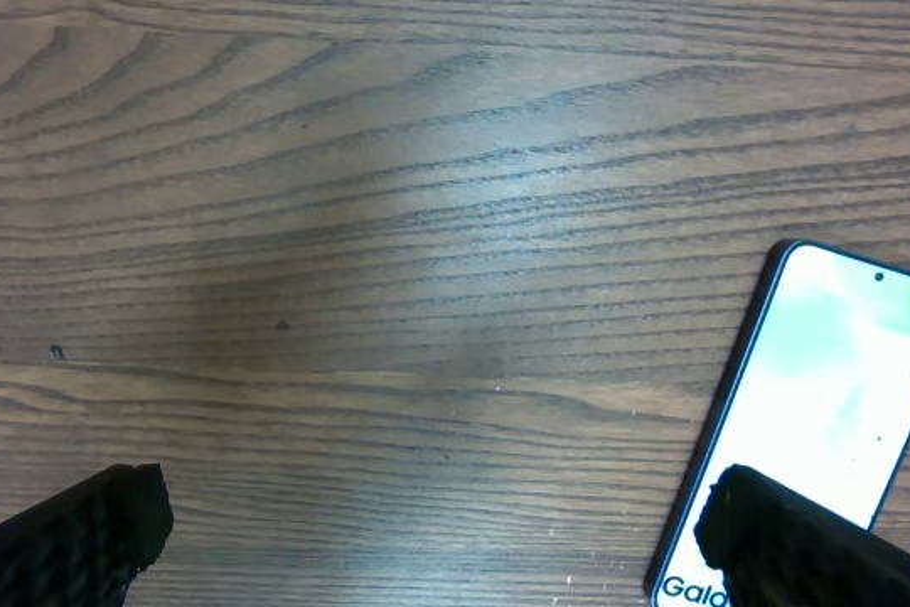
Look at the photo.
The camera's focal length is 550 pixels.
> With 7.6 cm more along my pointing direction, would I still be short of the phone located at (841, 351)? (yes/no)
yes
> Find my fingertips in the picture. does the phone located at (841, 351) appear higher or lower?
higher
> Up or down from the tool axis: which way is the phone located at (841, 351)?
down
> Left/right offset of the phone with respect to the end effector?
16.2 cm right
